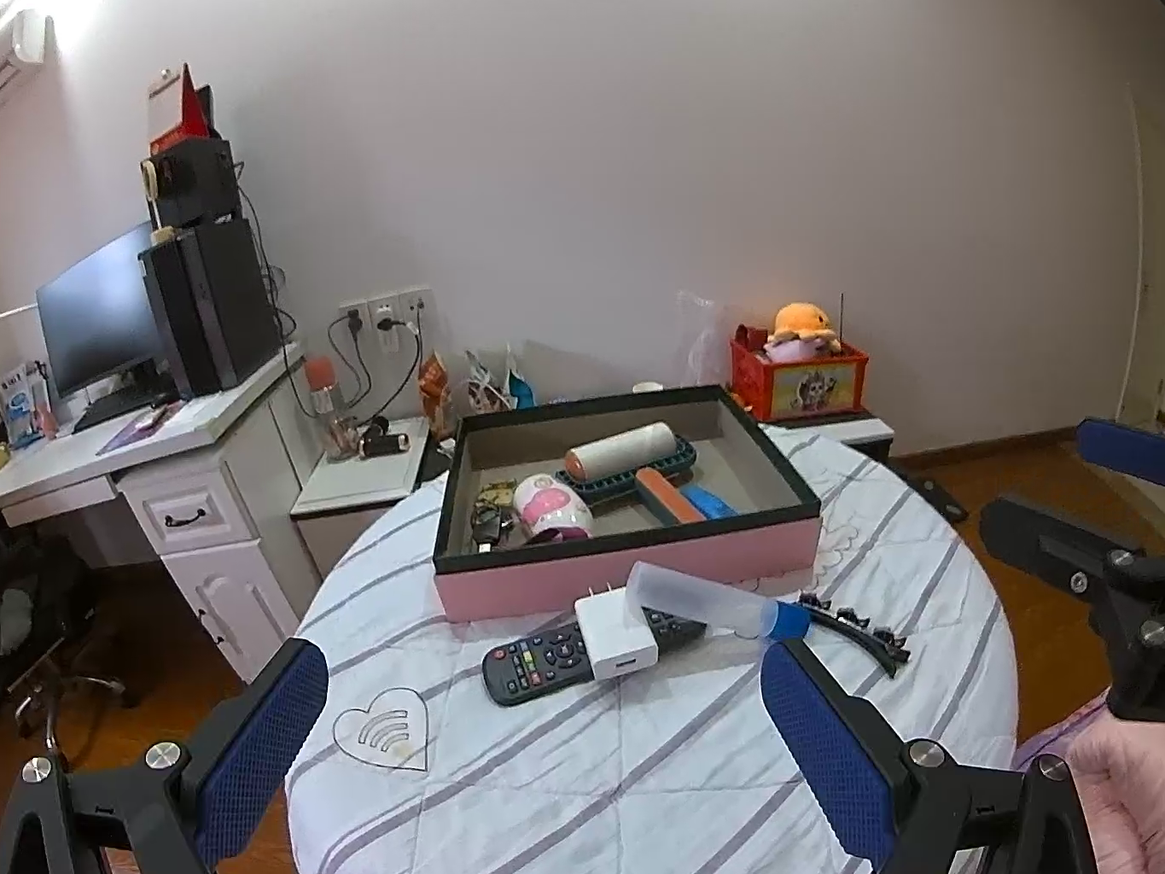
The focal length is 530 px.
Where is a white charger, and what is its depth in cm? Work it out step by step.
Location: (617, 637)
Edges: (585, 642), (648, 623)
Span in the image = √((648 − 585)² + (642 − 623)²) = 66 px
Actual span ≈ 3.9 cm
Depth = focal length × actual span ÷ span in the image = 530 × 3.9 ÷ 66 = 31.3 cm
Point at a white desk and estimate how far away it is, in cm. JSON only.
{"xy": [152, 440], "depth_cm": 80.0}
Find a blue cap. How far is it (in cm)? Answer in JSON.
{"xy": [791, 621], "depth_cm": 29.8}
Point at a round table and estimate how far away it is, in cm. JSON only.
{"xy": [637, 824], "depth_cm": 22.3}
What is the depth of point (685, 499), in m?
0.42
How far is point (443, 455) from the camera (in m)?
1.25
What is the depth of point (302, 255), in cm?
113.9
